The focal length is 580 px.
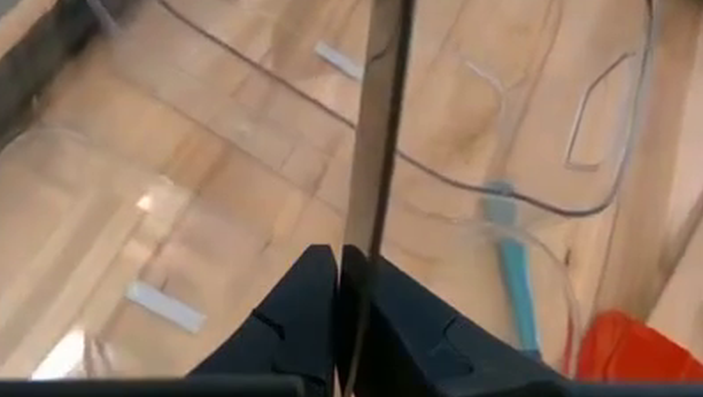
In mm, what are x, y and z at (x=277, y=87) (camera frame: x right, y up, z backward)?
(-43, 64, -324)

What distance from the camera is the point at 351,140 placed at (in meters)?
0.330

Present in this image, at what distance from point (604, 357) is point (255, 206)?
20.8 cm

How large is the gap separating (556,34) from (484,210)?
0.164 metres

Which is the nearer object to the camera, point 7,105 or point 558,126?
point 7,105

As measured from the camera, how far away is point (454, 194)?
34.3cm

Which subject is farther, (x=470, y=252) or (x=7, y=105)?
(x=470, y=252)

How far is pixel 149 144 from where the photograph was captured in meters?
0.285

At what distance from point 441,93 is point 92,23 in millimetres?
211

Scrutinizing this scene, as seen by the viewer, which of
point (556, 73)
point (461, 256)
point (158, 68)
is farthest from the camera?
point (556, 73)

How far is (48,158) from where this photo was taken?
0.262 m

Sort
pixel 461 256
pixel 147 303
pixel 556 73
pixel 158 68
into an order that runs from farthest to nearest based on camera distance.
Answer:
pixel 556 73 → pixel 461 256 → pixel 158 68 → pixel 147 303

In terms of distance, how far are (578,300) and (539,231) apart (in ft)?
0.144

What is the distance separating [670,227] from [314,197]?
24.1cm

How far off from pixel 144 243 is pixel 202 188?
41mm

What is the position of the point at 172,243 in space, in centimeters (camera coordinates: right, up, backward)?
(-8.7, -2.2, -27.2)

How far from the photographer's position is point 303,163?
0.314 metres

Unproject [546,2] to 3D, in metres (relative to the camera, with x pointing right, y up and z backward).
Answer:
(0.143, 0.145, -0.433)

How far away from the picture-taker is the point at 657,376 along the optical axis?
330 mm

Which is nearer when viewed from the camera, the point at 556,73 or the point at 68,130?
the point at 68,130

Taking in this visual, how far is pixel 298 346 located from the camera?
6.7 cm

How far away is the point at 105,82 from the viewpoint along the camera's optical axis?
0.287m

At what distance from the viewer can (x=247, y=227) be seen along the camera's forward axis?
0.948ft
